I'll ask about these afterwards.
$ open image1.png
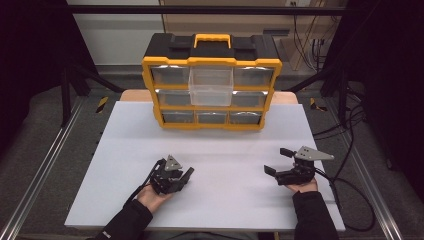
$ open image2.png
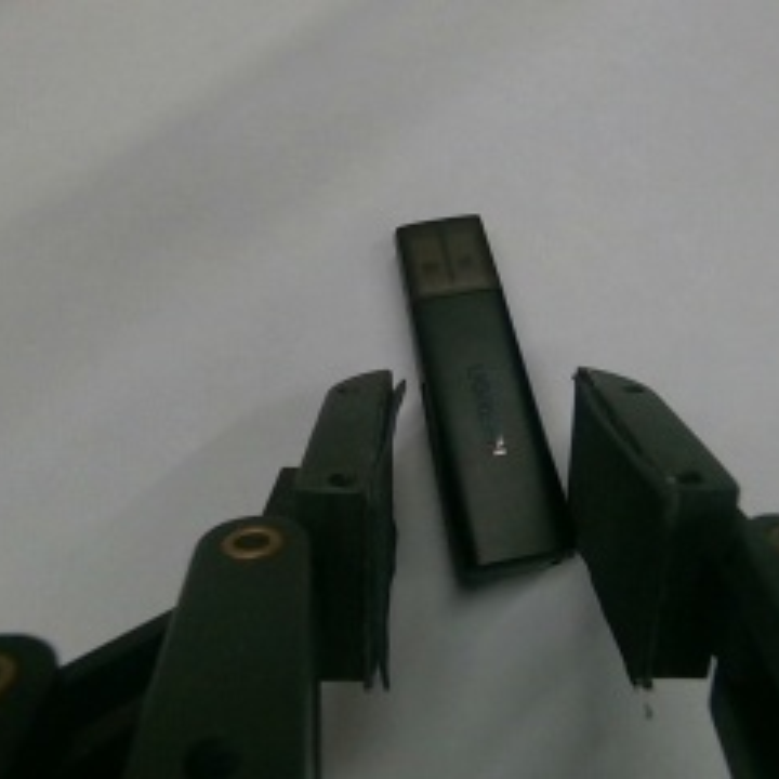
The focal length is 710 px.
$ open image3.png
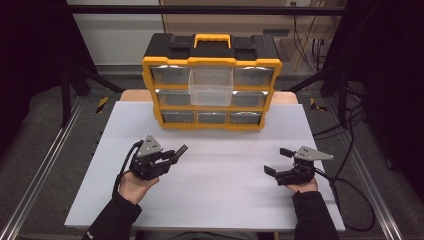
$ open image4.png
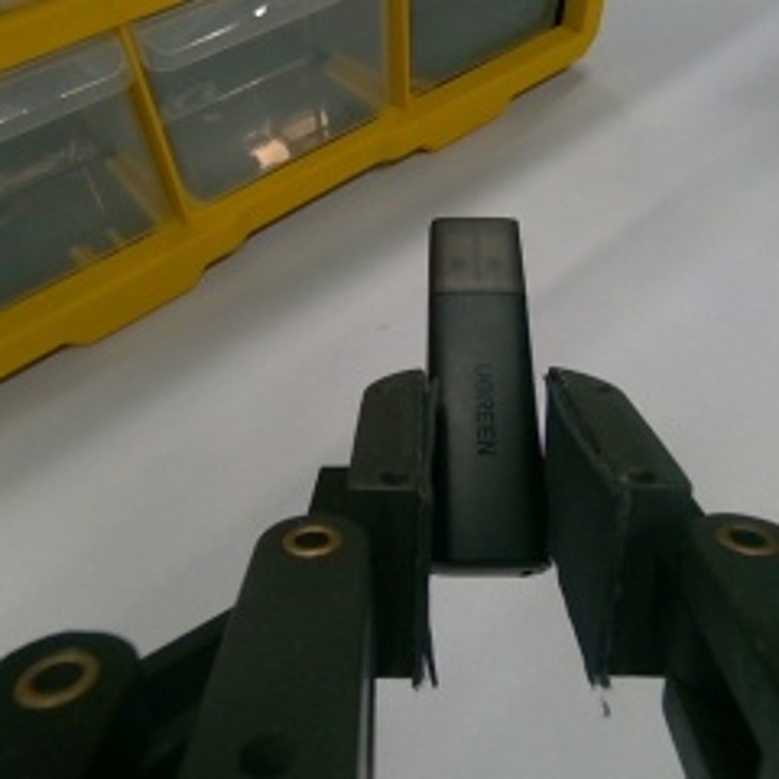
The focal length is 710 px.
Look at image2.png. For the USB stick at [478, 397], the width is 1.7 cm.
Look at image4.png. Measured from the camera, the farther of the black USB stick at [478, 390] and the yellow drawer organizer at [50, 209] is the yellow drawer organizer.
